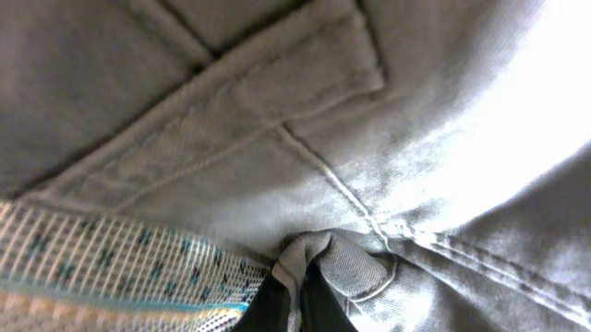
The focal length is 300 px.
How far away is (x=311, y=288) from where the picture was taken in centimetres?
7.1
